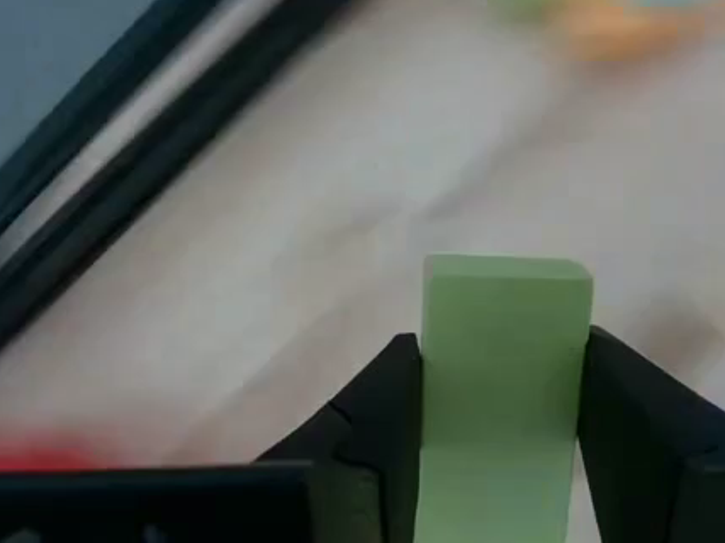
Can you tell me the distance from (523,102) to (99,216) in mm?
203

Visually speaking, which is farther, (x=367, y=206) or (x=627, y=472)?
(x=367, y=206)

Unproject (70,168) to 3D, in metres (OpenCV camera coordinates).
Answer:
(-0.136, -0.049, 0.279)

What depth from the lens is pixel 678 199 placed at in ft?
0.72

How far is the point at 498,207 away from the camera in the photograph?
0.24 metres

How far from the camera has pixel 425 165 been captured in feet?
0.81

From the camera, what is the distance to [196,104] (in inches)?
10.29

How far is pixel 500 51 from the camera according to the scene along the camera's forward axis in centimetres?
23.9

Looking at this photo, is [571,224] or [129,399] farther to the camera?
[129,399]

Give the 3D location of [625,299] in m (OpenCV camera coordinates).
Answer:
(0.113, 0.012, 0.223)

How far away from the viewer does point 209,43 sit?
0.857 feet

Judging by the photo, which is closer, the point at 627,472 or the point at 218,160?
the point at 627,472

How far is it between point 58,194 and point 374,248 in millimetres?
151

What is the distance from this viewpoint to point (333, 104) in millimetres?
258

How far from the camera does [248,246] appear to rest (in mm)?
266

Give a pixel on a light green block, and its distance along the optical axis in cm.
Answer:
(505, 369), 10.0 cm

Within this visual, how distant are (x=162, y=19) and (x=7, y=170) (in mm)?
108

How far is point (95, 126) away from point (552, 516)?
0.888 ft
